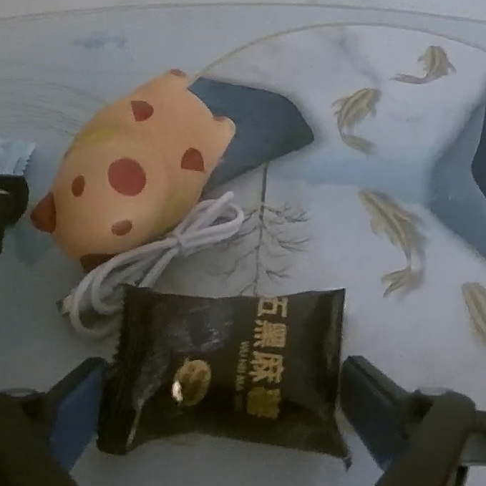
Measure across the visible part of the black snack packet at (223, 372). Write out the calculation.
Physical size: about 5.7 cm
Endpoints: (111, 371), (338, 375)
Size in pixels = sqrt((338 - 111)^2 + (375 - 371)^2) = 227 px
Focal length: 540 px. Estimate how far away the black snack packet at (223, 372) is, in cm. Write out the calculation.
Depth = focal length * physical size / size in pixels = 540 * 5.7 / 227 = 13.6 cm
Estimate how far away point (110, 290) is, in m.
0.17
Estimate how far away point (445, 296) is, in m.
0.19
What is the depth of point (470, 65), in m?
0.28
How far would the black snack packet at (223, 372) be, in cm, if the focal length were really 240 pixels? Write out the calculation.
Depth = focal length * physical size / size in pixels = 240 * 5.7 / 227 = 6.0 cm
